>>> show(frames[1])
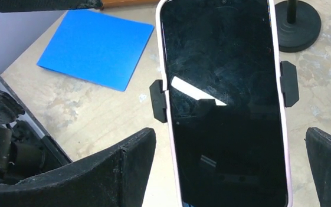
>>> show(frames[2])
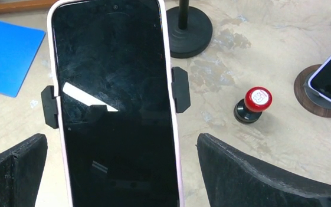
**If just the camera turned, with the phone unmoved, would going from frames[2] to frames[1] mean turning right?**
no

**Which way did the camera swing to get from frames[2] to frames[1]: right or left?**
left

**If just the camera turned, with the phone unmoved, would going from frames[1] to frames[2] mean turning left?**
no

